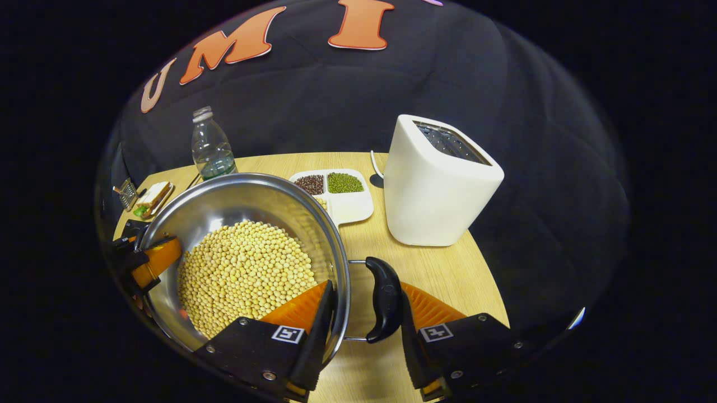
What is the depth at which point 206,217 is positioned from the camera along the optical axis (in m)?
0.168

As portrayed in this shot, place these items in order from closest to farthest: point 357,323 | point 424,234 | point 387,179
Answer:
1. point 357,323
2. point 424,234
3. point 387,179

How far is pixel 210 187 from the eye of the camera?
161 mm

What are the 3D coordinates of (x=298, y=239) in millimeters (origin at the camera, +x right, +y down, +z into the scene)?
(-70, 44, 193)

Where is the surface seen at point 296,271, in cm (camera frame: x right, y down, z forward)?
(-6.6, 7.8, 16.8)

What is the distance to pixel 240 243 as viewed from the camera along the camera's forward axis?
17.5 centimetres

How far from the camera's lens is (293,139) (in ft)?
1.556

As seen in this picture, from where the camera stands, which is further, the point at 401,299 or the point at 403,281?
the point at 403,281

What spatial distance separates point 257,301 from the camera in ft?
0.432

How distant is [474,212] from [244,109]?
0.627 metres

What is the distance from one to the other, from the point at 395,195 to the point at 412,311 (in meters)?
0.180

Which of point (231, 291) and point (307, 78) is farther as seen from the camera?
point (307, 78)

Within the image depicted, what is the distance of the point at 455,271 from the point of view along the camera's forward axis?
205mm

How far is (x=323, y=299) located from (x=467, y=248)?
0.783 feet

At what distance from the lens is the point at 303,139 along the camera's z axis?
1.572 feet

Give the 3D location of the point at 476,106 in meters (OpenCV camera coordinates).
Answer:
(0.384, -0.371, 0.403)

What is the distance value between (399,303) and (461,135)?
282 millimetres

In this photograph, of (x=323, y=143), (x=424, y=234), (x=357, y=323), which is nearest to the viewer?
(x=357, y=323)

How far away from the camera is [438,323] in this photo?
0.066 m

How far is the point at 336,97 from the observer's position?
39.2 cm

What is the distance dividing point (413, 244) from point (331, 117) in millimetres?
423

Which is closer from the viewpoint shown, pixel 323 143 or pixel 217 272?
pixel 217 272

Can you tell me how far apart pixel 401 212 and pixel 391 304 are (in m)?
0.140
